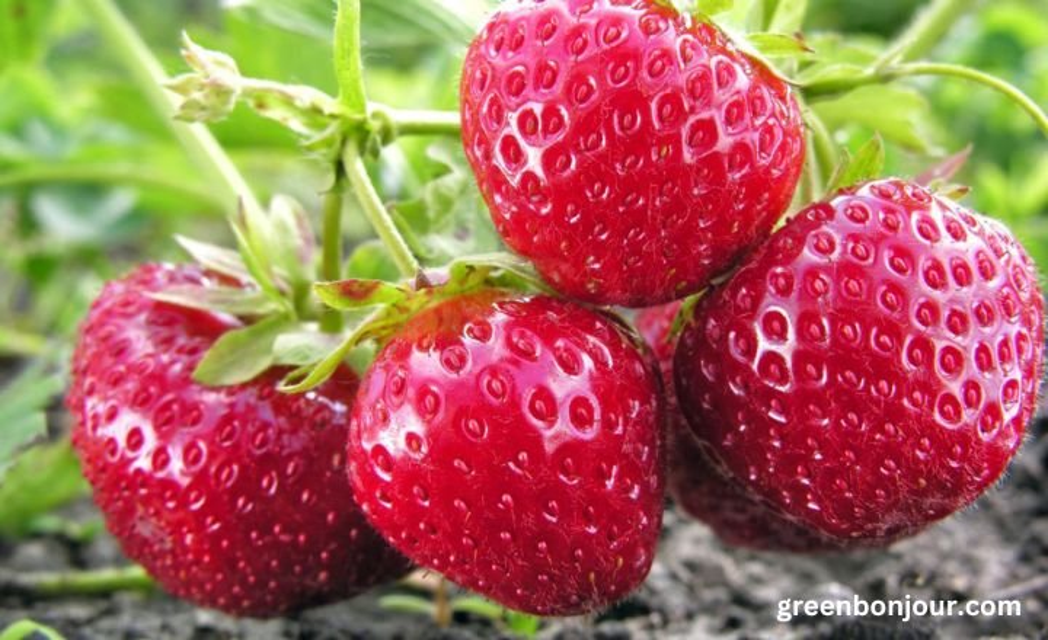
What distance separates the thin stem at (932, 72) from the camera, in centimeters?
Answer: The depth is 19.9 centimeters.
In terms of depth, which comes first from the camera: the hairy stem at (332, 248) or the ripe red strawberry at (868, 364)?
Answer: The ripe red strawberry is the nearer one.
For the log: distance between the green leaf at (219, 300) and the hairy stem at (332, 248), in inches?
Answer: That's roughly 0.5 inches.
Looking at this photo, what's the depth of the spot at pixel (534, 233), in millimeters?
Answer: Roughly 189 millimeters.
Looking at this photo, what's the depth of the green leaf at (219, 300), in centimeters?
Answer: The camera is 21.2 centimeters from the green leaf at (219, 300).
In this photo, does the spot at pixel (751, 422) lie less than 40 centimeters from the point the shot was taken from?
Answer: yes
